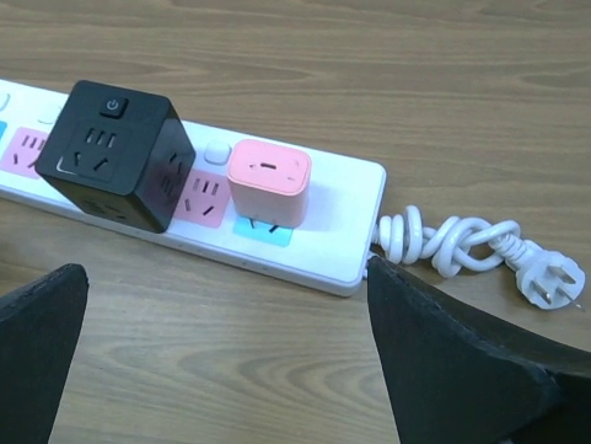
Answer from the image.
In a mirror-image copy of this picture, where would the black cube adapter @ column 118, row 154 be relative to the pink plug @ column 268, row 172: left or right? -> right
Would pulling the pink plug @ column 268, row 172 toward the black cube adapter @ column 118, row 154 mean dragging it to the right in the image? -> no
